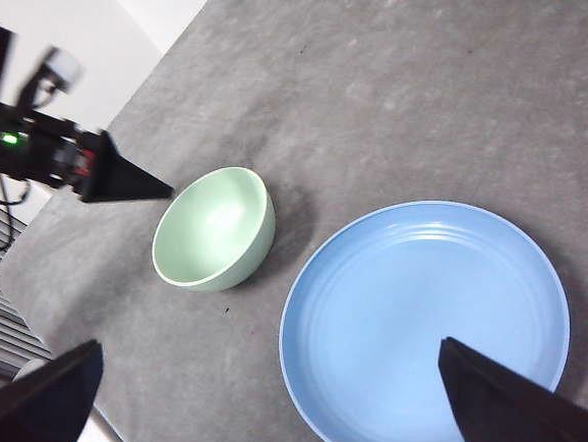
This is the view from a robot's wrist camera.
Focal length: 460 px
Query: Exercise: find the lateral displacement from the fingertips to the blue plate located at column 417, row 274.
Result: 0.114 m to the right
Query: What's the distance from my viewpoint to the green bowl located at column 214, row 236?
Result: 0.510 m
Query: If I wanted my jaws lined up with the green bowl located at column 214, row 236, how far would I slide sideways?
Result: 0.063 m to the left
Query: The blue plate located at column 417, row 274 — how far ahead of the fingertips along the approach axis?
Result: 0.220 m
